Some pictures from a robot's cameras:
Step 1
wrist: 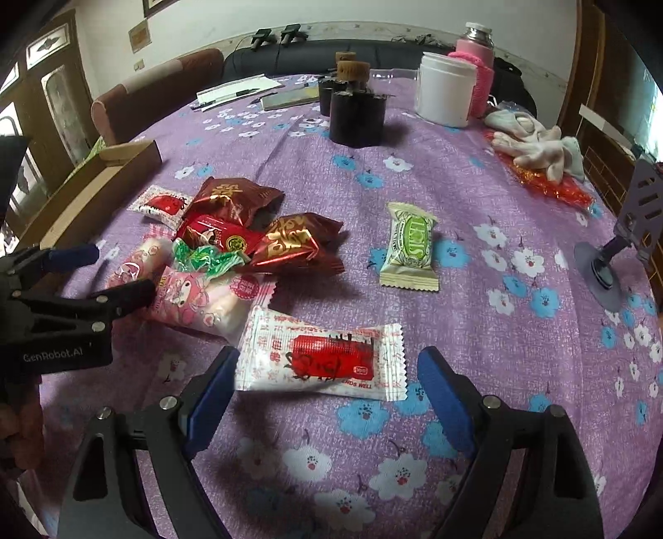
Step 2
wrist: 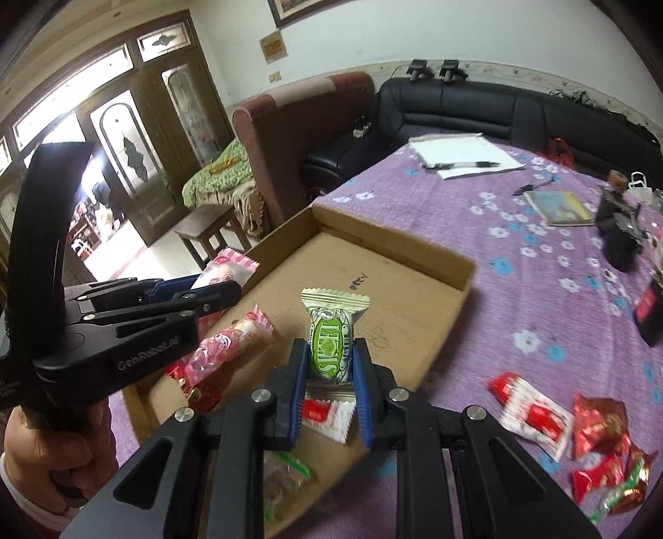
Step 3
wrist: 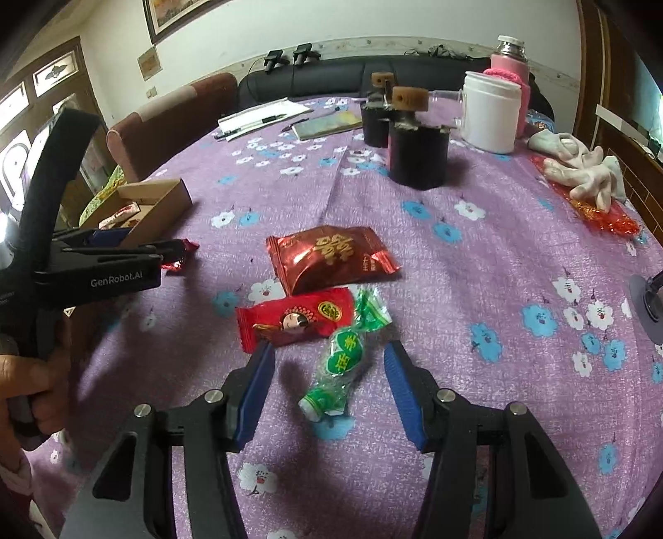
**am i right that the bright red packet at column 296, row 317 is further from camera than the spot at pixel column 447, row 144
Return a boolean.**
false

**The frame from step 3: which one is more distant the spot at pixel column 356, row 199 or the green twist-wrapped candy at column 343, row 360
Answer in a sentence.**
Of the spot at pixel column 356, row 199 and the green twist-wrapped candy at column 343, row 360, the camera is farther from the spot at pixel column 356, row 199.

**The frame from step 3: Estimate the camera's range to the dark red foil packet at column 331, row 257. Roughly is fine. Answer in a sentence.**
From where the picture was taken, the dark red foil packet at column 331, row 257 is about 0.15 m away.

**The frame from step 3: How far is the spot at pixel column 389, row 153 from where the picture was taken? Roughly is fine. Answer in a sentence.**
From the lens, the spot at pixel column 389, row 153 is about 0.21 m away.

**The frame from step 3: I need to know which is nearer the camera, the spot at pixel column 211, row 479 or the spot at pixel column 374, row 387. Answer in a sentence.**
Comparing how far the spot at pixel column 211, row 479 and the spot at pixel column 374, row 387 are from the camera, the nearer is the spot at pixel column 211, row 479.

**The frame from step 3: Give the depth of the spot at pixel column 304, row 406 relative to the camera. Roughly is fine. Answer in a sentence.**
The camera sees the spot at pixel column 304, row 406 at a depth of 0.10 m.

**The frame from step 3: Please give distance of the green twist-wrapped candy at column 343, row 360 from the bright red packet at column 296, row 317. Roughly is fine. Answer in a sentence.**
The green twist-wrapped candy at column 343, row 360 and the bright red packet at column 296, row 317 sit about 0.03 m from each other.

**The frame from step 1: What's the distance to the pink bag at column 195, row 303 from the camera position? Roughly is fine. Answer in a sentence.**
The pink bag at column 195, row 303 appears at a camera distance of 0.12 m.

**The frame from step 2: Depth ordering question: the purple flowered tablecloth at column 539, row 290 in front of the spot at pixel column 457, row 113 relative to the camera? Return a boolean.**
true

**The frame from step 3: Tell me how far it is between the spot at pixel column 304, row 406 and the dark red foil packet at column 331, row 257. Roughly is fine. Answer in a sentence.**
The direct distance between the spot at pixel column 304, row 406 and the dark red foil packet at column 331, row 257 works out to 0.09 m.

